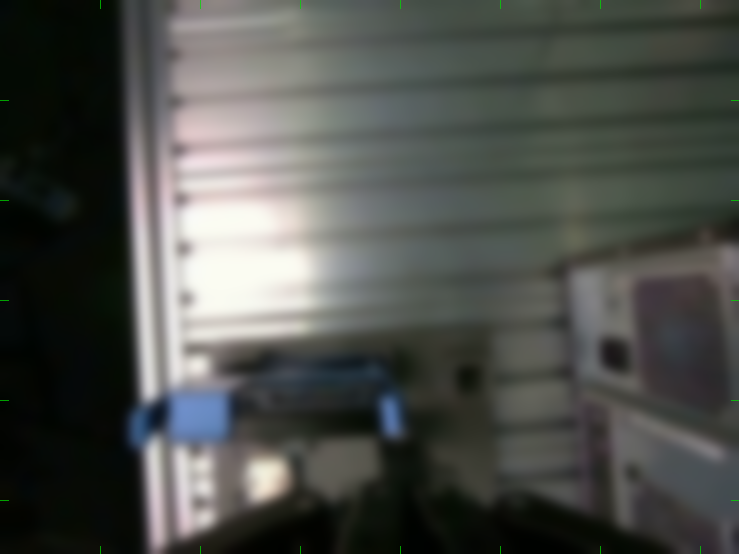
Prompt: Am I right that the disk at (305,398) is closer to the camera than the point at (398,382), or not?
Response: Yep

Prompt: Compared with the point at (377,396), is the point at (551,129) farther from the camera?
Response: Yep

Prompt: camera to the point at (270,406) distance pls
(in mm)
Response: Around 203 mm

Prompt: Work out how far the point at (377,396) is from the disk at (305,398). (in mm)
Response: Around 32 mm

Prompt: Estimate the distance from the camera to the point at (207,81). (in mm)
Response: Around 367 mm

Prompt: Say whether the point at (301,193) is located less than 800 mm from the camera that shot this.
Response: Yep

